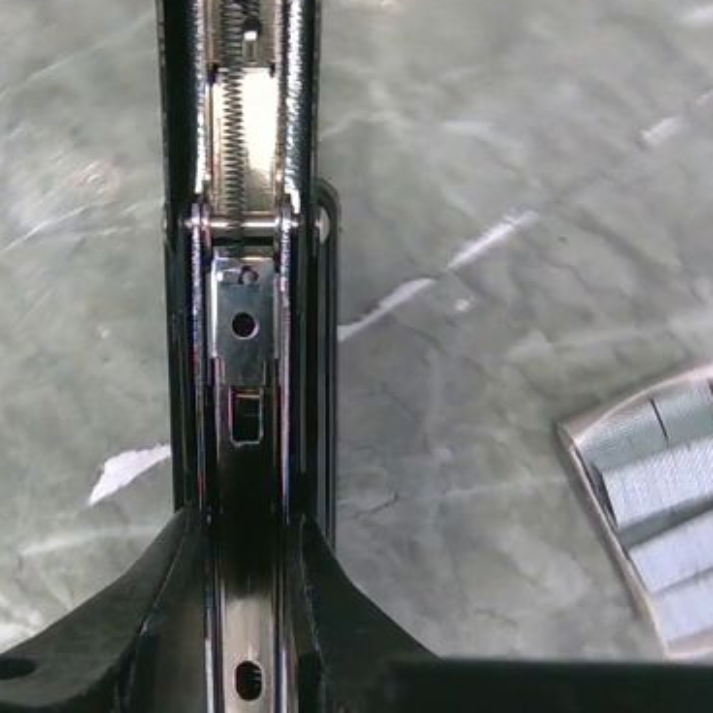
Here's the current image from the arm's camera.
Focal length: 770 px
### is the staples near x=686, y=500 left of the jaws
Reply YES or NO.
NO

